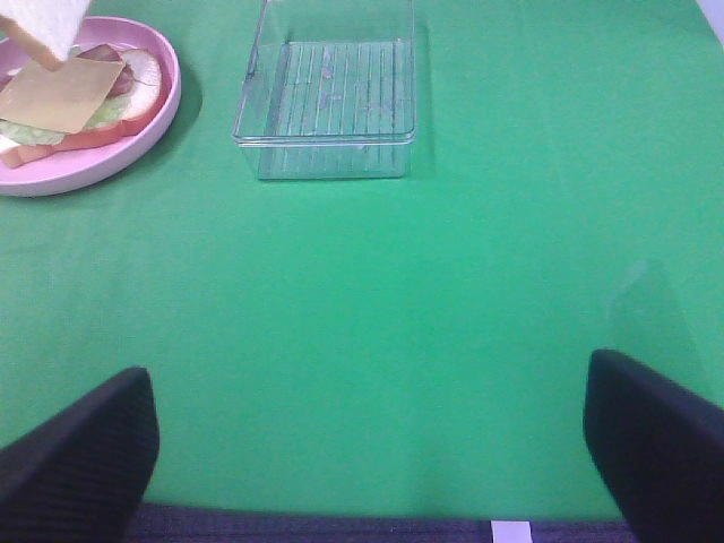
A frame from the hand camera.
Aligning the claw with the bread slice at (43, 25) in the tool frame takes 213mm to the left and 77mm up.
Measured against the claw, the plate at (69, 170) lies left.
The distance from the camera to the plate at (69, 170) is 452mm.
